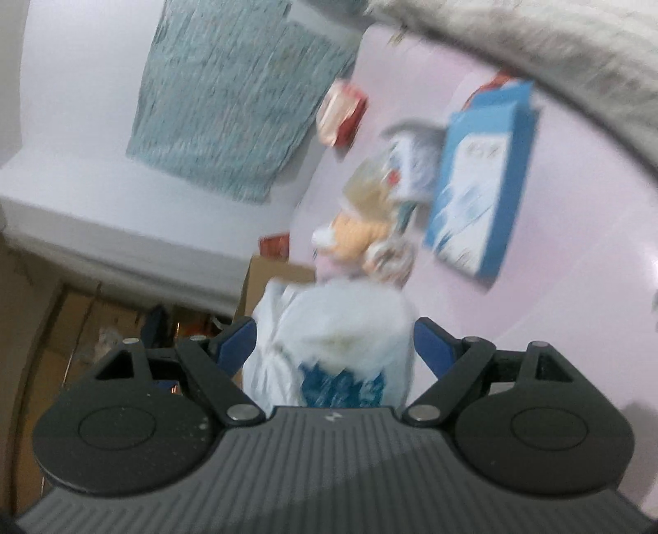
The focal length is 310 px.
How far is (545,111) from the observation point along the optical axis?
0.168 metres

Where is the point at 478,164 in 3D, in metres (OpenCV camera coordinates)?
(0.105, -0.077, 0.199)

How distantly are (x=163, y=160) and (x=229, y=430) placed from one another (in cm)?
194.9

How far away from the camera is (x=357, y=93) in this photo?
1.710 feet

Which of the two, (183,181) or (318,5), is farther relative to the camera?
(183,181)

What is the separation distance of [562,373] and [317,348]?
0.718 ft

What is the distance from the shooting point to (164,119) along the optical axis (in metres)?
1.441

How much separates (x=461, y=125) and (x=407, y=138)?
0.048m

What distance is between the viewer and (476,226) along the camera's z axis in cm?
20.0

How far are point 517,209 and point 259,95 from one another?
169.8cm

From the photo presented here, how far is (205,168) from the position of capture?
165.1 cm

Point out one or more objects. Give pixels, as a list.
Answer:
- pink sheet [576, 247]
- white plastic bag [329, 329]

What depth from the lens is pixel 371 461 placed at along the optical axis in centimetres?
4.5

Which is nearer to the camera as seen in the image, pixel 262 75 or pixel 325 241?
pixel 325 241

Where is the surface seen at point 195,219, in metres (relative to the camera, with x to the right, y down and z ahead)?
(-0.886, -0.310, 1.797)

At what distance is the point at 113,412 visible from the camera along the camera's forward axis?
0.049 meters

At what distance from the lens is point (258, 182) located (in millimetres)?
1767

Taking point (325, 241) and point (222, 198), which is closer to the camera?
point (325, 241)
